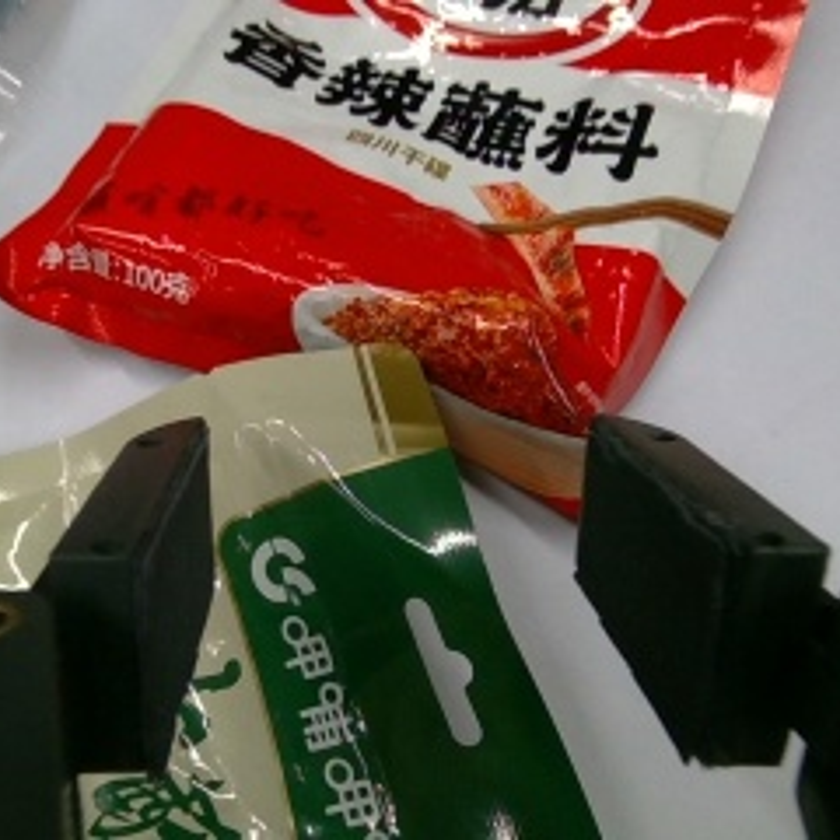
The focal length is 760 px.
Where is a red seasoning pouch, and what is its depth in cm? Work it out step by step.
Location: (432, 176)
Endpoints: (177, 73), (704, 262)
Apparent span = √((704 − 177)² + (262 − 73)²) = 560 px
True span ≈ 13.3 cm
Distance = focal length × true span / apparent span = 760 × 13.3 / 560 = 18.1 cm
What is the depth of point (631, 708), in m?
0.139
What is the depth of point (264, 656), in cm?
13.6
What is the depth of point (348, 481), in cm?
13.0
